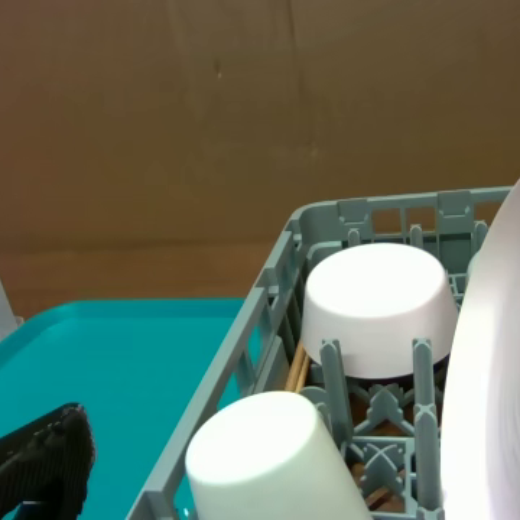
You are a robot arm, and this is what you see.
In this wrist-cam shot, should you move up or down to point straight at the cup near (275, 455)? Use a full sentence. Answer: Pointing the TCP at the cup near (275, 455) means moving it in the image down.
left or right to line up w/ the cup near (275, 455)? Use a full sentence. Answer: To center on the cup near (275, 455), the arm must translate left.
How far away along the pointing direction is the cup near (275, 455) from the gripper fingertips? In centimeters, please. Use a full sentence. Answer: Measured along the approach axis, the fingertips are short of the cup near (275, 455) by 5.1 centimetres.
